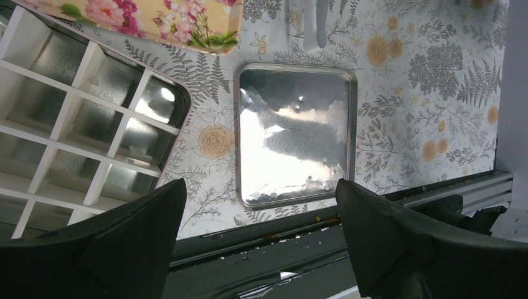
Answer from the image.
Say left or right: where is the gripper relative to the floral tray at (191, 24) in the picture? Right
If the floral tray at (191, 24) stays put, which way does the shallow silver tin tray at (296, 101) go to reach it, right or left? Left
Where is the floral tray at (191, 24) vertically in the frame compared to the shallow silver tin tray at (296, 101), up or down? Up
